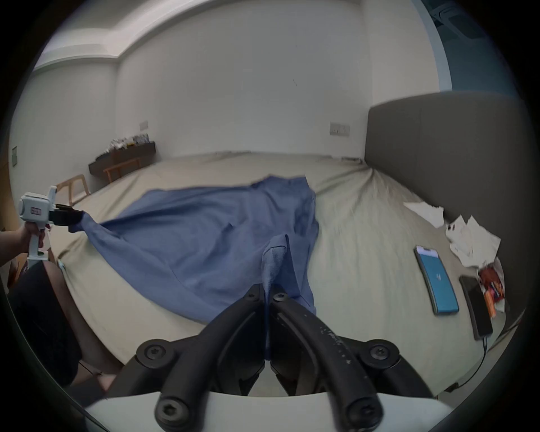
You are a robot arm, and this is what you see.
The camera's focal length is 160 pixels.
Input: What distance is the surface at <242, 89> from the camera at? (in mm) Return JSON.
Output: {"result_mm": 1075}
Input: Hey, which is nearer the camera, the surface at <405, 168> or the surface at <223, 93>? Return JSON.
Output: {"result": "surface at <405, 168>"}
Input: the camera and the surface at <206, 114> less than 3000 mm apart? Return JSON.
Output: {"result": true}
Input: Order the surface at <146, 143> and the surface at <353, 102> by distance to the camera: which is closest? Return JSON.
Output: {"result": "surface at <353, 102>"}
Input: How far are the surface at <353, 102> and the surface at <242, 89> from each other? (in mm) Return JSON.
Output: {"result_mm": 954}
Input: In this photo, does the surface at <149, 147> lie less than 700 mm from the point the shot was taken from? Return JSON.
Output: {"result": false}
